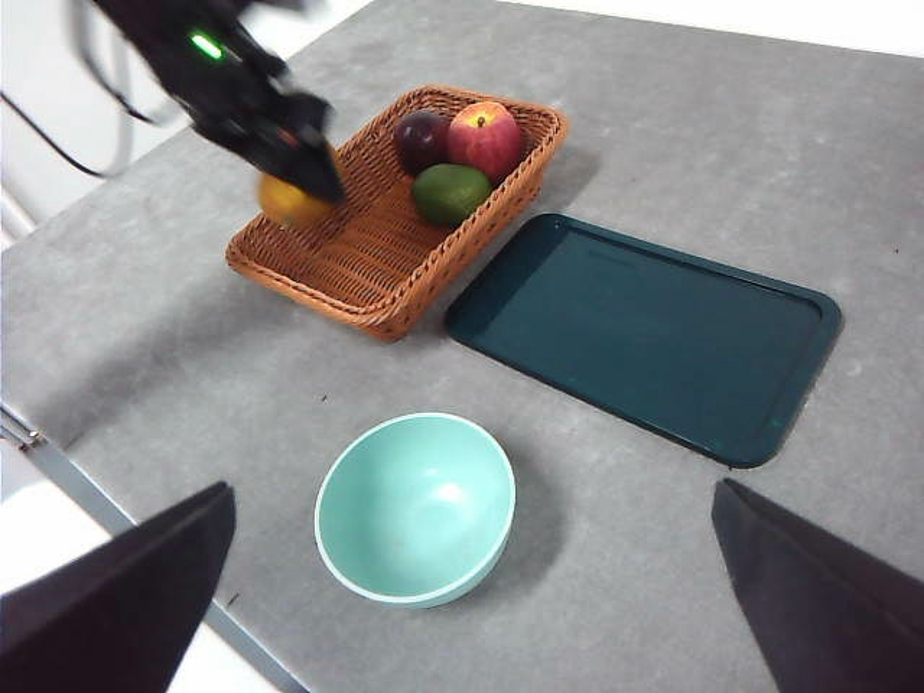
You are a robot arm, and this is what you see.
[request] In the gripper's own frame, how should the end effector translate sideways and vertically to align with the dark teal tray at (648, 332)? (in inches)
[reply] right by 5.2 inches; down by 3.8 inches
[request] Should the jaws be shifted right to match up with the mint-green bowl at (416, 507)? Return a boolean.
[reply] false
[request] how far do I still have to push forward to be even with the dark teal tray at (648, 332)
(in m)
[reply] roughly 0.358 meters
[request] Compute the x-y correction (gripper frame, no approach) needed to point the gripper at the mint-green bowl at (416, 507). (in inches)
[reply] left by 1.5 inches; down by 7.3 inches
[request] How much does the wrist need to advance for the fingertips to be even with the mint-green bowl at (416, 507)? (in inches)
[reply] roughly 10.3 inches
